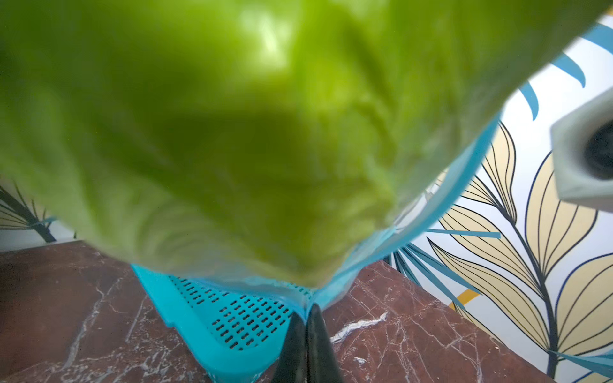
point x=442, y=346 distance from point x=524, y=103 (inches) = 14.5
point x=547, y=304 camera distance (inches) = 13.0
depth of point x=161, y=370 (inches) = 8.1
depth reading for point x=467, y=342 (inches) = 12.7
point x=442, y=346 camera range (inches) = 12.1
point x=521, y=274 z distance from camera (inches) = 13.7
